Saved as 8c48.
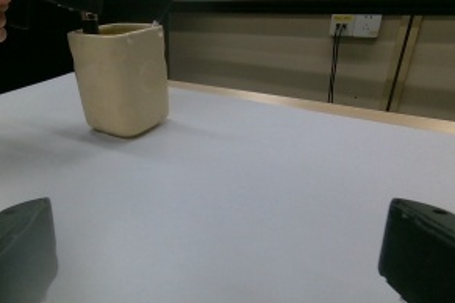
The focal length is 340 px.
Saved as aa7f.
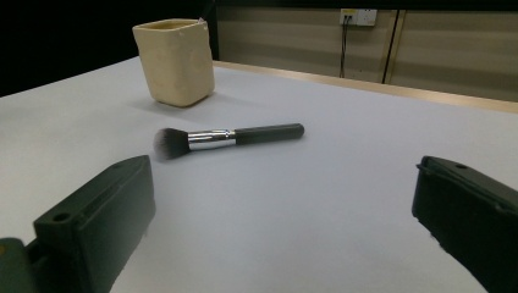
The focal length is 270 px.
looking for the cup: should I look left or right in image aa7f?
left

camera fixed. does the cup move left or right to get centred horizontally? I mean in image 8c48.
right

